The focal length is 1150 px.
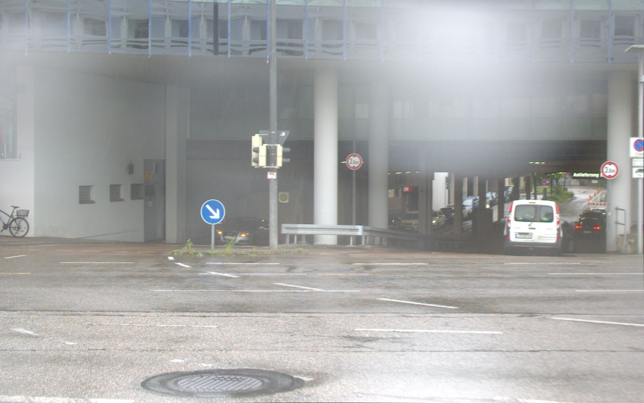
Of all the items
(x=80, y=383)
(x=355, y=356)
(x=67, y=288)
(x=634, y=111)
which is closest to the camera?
(x=80, y=383)

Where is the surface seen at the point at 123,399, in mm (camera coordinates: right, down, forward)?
(-1396, 1428, 8174)

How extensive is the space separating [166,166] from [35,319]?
35.2 metres

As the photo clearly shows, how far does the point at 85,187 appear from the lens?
4119 centimetres

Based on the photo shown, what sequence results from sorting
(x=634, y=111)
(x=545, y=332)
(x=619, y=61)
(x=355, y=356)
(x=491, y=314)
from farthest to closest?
(x=634, y=111) → (x=619, y=61) → (x=491, y=314) → (x=545, y=332) → (x=355, y=356)

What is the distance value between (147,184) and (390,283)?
1195 inches

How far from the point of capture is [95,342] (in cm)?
1110

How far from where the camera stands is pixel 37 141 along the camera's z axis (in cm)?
3830

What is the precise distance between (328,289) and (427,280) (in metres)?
2.16

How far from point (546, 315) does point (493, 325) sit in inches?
52.5

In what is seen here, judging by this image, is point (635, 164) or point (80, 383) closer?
point (80, 383)

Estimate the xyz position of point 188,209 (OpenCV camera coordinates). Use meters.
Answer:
(-5.57, 0.52, 48.67)

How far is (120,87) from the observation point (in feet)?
143

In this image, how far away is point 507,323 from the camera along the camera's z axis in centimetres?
1246

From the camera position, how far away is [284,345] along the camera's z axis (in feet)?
35.5

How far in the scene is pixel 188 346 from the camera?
35.0ft

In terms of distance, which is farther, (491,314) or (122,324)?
(491,314)

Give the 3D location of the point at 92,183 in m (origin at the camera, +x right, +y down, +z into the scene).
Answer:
(-8.28, -0.50, 41.92)

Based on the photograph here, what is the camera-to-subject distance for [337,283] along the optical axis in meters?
17.4

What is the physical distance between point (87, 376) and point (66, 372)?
10.5 inches

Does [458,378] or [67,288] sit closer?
[458,378]

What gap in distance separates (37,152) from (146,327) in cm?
2736

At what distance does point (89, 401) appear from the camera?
26.5 feet
